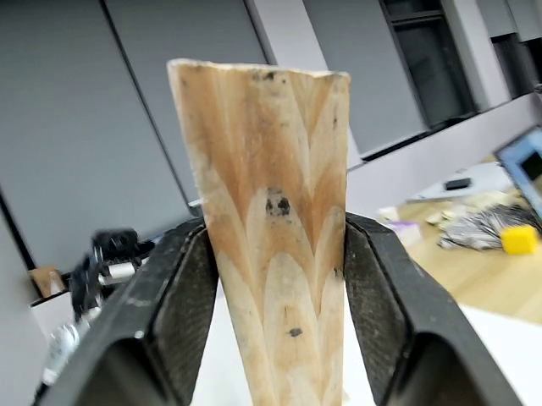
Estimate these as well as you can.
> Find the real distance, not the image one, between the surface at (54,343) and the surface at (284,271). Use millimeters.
roughly 357 millimeters
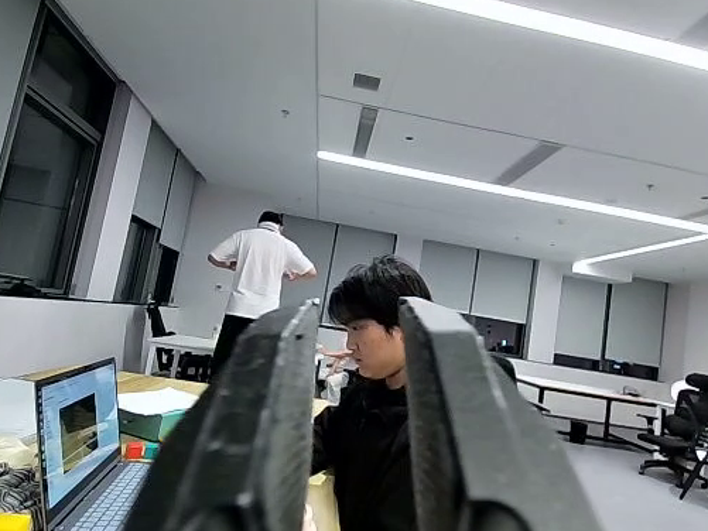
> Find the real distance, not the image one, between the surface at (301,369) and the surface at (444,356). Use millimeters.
roughly 26 millimeters
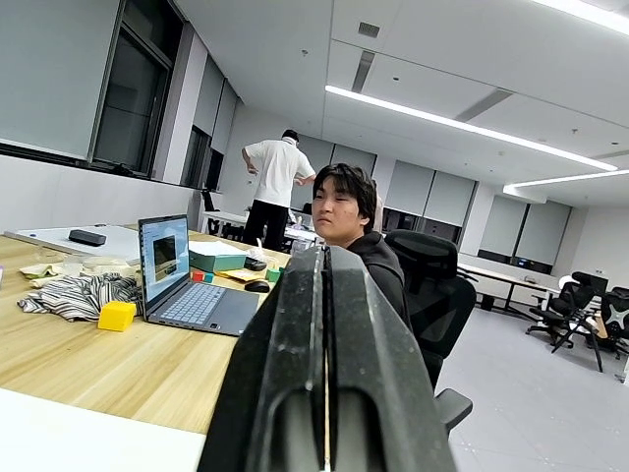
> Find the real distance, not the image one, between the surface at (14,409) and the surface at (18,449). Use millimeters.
roughly 70 millimeters
